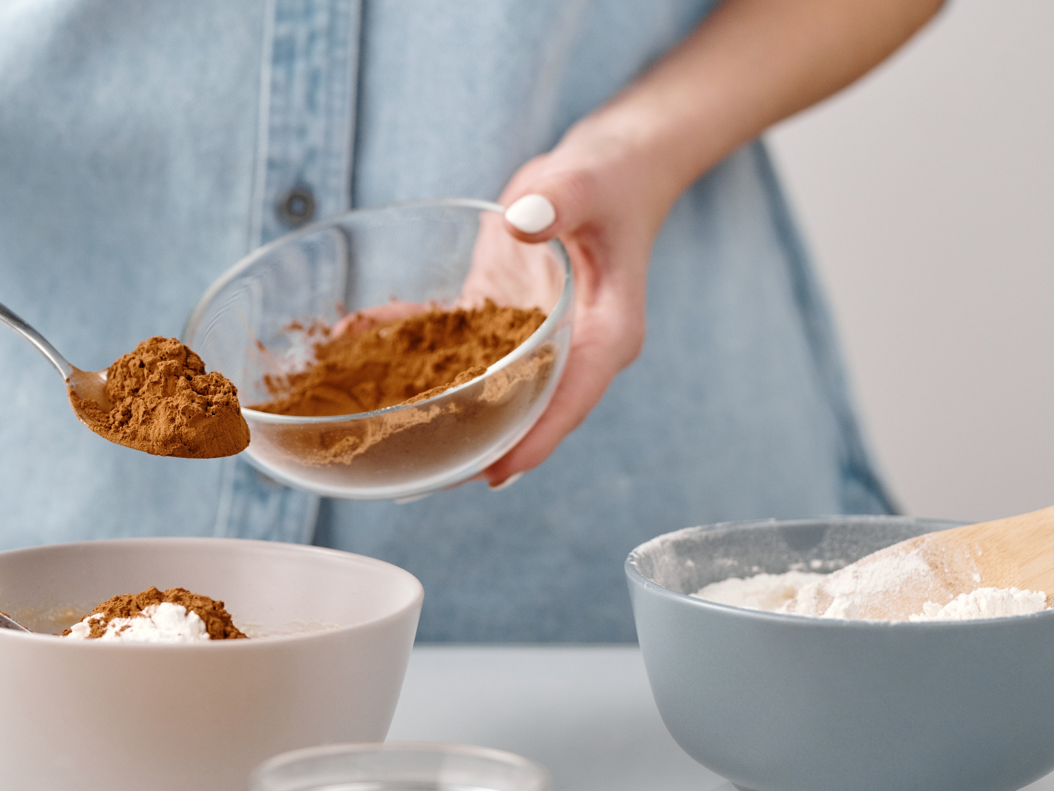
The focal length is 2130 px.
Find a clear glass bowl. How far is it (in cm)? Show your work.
Location: (368, 279)
Edge pixels: (212, 369), (570, 310)
Size in pixels = √((570 - 212)² + (369 - 310)²) = 363 px
Real size ≈ 11.8 cm
Depth = focal length × real size / size in pixels = 2130 × 11.8 / 363 = 69.2 cm
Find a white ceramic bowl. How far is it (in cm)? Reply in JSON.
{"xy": [167, 695], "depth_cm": 54.2}
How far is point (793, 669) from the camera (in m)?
0.557
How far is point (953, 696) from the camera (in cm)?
55.1
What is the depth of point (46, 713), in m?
0.548
